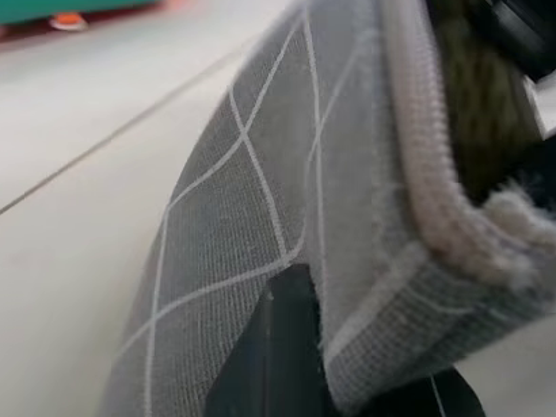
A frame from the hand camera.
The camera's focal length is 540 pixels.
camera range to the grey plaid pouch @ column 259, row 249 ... 0.112 meters
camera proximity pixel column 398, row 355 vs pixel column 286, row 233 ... Pixel column 398, row 355
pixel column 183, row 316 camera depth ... 0.118 meters
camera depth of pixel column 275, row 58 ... 0.137 meters
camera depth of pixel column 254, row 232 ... 0.115 meters
